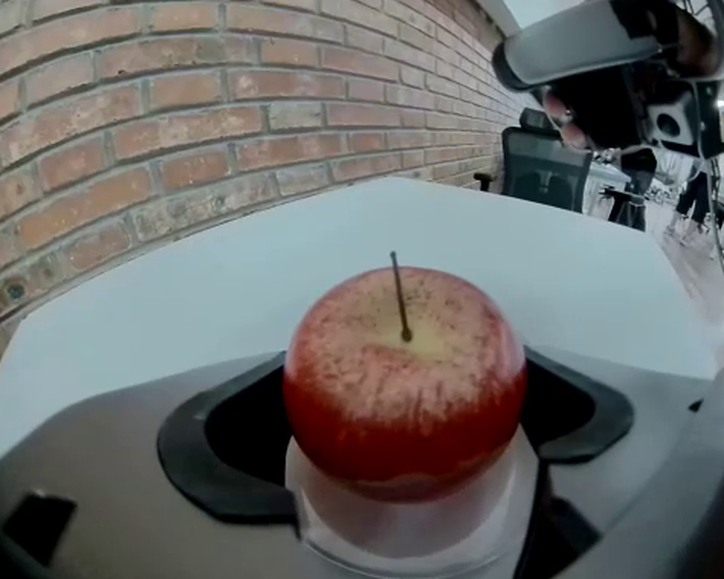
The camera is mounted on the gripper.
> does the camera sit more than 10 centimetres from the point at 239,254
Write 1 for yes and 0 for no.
1
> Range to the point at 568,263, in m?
Roughly 0.181 metres
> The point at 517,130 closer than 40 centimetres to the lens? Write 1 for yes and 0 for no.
0
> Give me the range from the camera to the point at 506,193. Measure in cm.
Roughly 100.1 centimetres
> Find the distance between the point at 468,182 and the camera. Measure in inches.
Roughly 35.7 inches
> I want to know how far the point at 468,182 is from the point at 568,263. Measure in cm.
Roughly 90.4 centimetres
